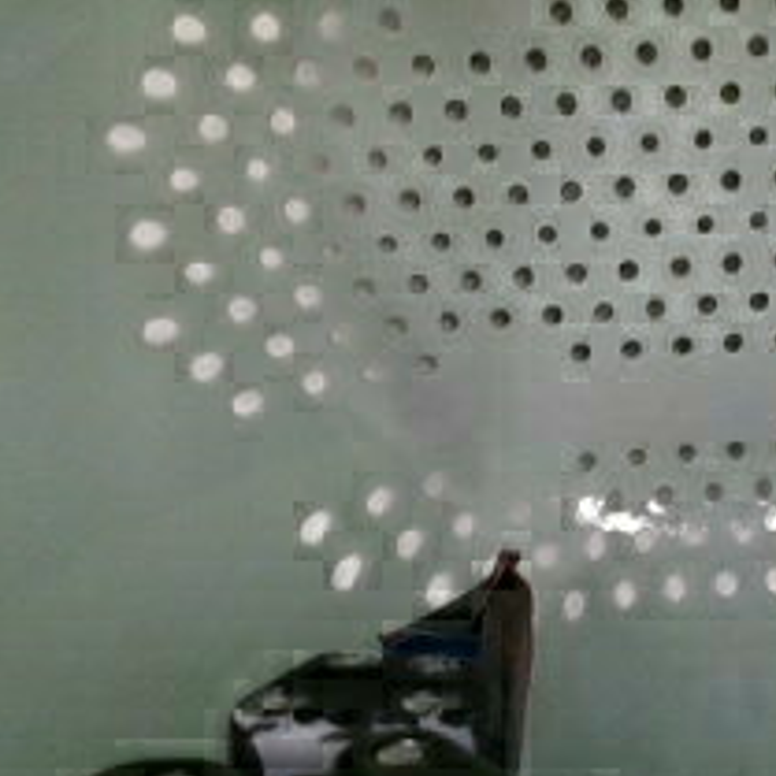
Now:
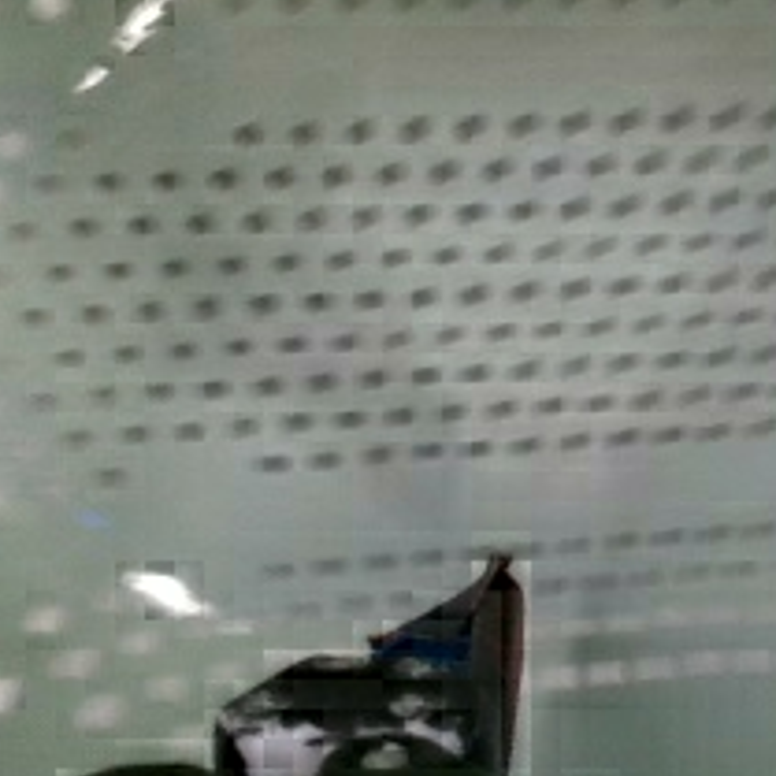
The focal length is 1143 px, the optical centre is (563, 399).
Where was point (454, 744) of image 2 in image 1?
on the gripper
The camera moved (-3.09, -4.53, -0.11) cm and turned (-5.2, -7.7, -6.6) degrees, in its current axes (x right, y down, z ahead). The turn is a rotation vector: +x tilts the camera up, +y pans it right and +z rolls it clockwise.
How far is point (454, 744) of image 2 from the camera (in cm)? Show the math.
Match in image 1: it moves with the camera, so can't triangulate
Depth ≈ 10.8 cm
